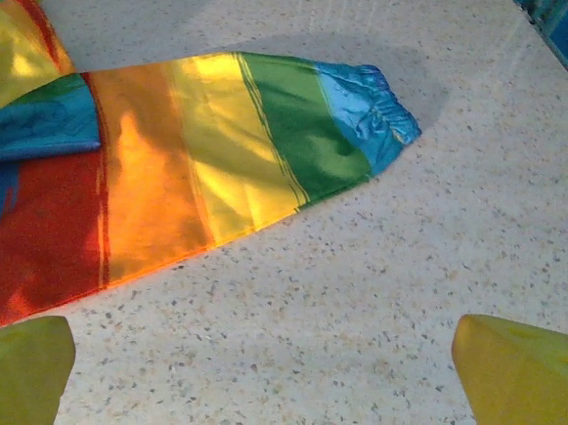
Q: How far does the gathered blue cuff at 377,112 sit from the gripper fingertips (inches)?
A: 8.6 inches
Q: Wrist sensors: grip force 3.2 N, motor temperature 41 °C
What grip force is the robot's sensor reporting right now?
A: The grip force reading is 3.2 N.
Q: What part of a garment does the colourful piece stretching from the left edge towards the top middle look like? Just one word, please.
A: Sleeve
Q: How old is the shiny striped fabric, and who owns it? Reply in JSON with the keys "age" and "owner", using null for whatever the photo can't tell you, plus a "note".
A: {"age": null, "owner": null, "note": "The photo can't show how old the fabric is or who owns it."}
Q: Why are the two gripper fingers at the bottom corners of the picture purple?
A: They're yellowish, not purple.
